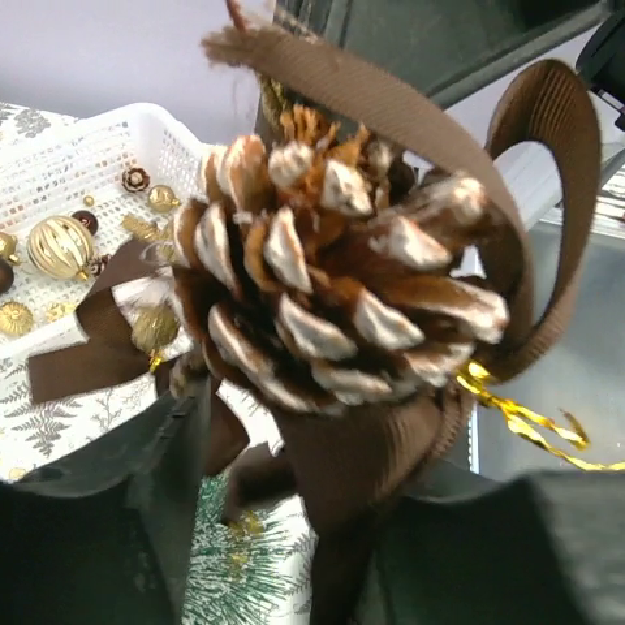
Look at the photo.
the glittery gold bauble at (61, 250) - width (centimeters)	7.3
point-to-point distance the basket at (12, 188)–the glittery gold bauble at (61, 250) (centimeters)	11.8
